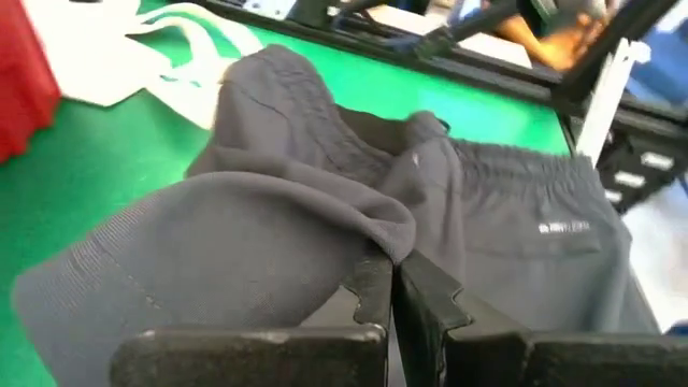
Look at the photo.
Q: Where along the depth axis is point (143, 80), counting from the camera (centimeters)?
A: ~33.9 cm
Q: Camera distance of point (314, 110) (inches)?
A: ~11.9 in
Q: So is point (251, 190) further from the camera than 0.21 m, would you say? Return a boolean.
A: False
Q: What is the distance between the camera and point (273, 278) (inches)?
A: ~5.6 in
